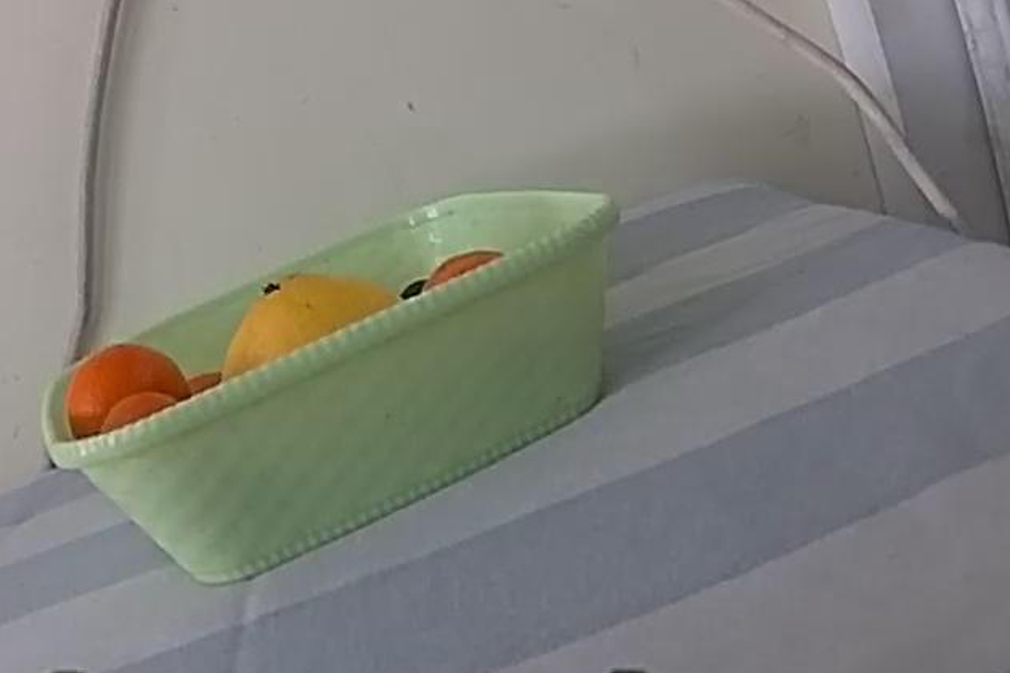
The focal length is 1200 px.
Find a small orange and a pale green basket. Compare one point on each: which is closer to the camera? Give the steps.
Small orange: at (126, 371), depth ~ 34.7 cm
Pale green basket: at (331, 436), depth ~ 30.9 cm
Depths: 30.9 < 34.7
Answer: pale green basket
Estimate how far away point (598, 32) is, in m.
0.516
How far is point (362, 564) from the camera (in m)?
0.304
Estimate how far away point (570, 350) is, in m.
0.326
